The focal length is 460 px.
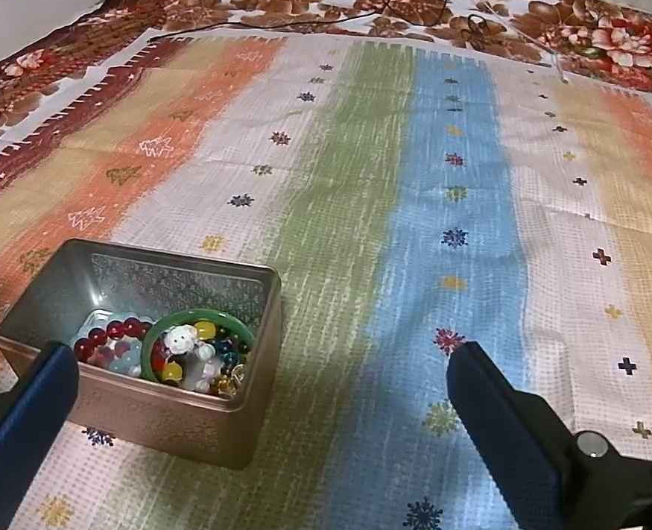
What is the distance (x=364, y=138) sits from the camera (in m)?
0.490

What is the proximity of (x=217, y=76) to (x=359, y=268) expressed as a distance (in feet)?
1.397

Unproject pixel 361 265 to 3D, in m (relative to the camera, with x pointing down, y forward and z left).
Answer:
(0.000, 0.353, -0.027)

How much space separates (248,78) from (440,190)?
1.137 ft

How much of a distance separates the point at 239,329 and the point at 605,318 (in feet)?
0.900

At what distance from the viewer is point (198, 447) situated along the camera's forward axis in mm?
218

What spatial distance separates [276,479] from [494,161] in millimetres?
382

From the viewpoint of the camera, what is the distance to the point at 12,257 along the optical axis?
1.077ft

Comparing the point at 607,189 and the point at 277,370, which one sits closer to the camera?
the point at 277,370

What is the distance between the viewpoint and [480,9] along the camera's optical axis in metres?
0.848

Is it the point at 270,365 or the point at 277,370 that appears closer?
the point at 270,365

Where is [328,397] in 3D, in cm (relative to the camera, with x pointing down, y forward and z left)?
(8.0, 26.7, -0.3)

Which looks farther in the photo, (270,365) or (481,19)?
(481,19)

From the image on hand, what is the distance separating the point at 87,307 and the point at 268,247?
14.8cm

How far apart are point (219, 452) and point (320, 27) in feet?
2.565

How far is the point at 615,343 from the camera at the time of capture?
29.0cm

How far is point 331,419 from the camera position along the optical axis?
0.255 m

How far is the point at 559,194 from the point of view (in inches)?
16.45

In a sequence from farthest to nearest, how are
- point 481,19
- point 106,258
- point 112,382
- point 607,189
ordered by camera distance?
point 481,19 > point 607,189 > point 106,258 > point 112,382

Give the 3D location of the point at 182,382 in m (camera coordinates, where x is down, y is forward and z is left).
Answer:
(0.074, 0.264, 0.086)

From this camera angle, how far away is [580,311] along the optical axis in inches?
12.32

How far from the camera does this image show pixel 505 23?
2.679 ft

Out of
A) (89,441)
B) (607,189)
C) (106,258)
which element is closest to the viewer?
(89,441)
